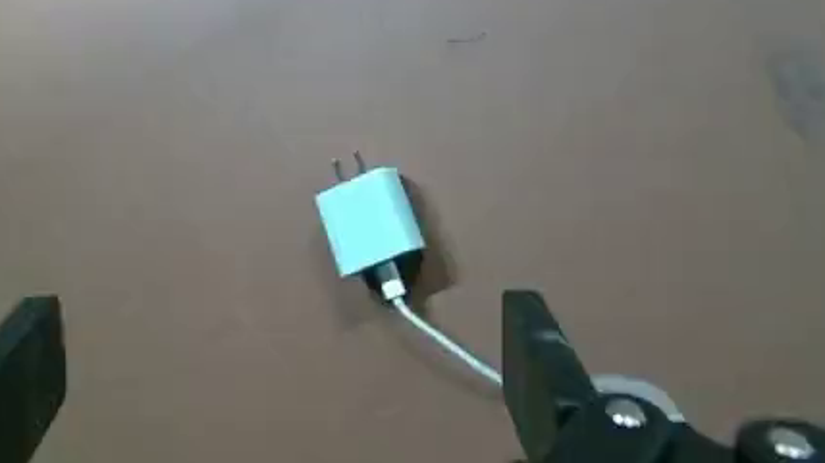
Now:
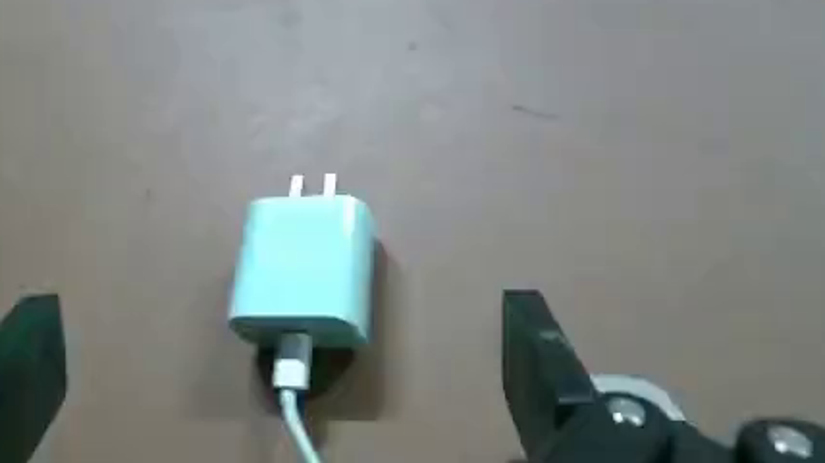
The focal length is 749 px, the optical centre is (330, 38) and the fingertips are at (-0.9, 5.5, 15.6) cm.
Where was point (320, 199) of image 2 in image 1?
[362, 178]
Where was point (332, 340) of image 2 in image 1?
[406, 256]
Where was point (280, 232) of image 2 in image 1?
[345, 210]
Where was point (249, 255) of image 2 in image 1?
[333, 232]
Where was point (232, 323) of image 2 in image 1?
[344, 278]
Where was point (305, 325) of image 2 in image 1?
[389, 260]
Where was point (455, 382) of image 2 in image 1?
[493, 243]
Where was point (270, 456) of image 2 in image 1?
[401, 335]
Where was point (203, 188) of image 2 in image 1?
[264, 180]
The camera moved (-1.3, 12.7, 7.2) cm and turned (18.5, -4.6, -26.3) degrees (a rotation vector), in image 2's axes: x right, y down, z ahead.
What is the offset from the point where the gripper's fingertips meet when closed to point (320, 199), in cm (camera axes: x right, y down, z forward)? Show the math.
Same point in image 1: (362, 178)
Lens distortion: small
Without the rotation = (362, 178) rotated by (-18.5, 4.6, 26.3) degrees = (295, 461)
Disparity in y = 461 − 199 = 262 px
Pixels from centre = 461 − 38 = 423 px
Depth = (focal length × move down − pixels from centre × move ahead) ÷ disparity = (749 × 12.7 − 423 × 7.2) ÷ 262 = (9512.3 − 3045.6) ÷ 262 = 6466.7 ÷ 262 = 24.7 cm
Right of the camera = (x − centre x) × depth ÷ focal length = (320 − 330) × 24.7 ÷ 749 = -0.3 cm
Down from the camera = (y − centre y) × depth ÷ focal length = (199 − 38) × 24.7 ÷ 749 = 5.3 cm
Offset = (right, down, depth) − fingertips = (-0.3, 5.3, 24.7) − (-0.9, 5.5, 15.6) = (0.6, -0.2, 9.1) cm
Between the fingers? no
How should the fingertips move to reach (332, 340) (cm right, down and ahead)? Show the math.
Same point in image 1: (406, 256)
Lens distortion: small
Without the rotation = (406, 256) rotated by (-18.5, 4.6, 26.3) degrees = (299, 580)
Disparity in y = 580 − 340 = 240 px
Pixels from centre = 580 − 38 = 542 px
Depth = (focal length × move down − pixels from centre × move ahead) ÷ disparity = (749 × 12.7 − 542 × 7.2) ÷ 240 = (9512.3 − 3902.4) ÷ 240 = 5609.9 ÷ 240 = 23.4 cm
Right of the camera = (x − centre x) × depth ÷ focal length = (332 − 330) × 23.4 ÷ 749 = 0.1 cm
Down from the camera = (y − centre y) × depth ÷ focal length = (340 − 38) × 23.4 ÷ 749 = 9.4 cm
Offset = (right, down, depth) − fingertips = (0.1, 9.4, 23.4) − (-0.9, 5.5, 15.6) = (1.0, 3.9, 7.8) cm
Between the fingers? no
